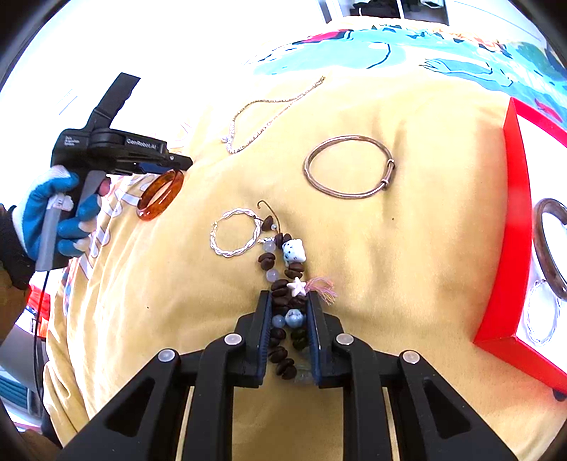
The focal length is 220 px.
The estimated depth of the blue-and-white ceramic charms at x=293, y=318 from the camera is 99 mm.
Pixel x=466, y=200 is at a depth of 101 mm.
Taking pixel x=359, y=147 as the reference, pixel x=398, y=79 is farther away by 28 mm.
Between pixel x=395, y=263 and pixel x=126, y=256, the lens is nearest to pixel x=395, y=263.
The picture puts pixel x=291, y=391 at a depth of 88 mm.
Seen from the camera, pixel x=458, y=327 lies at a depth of 74 mm.
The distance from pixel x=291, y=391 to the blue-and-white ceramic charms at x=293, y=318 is 37 mm.
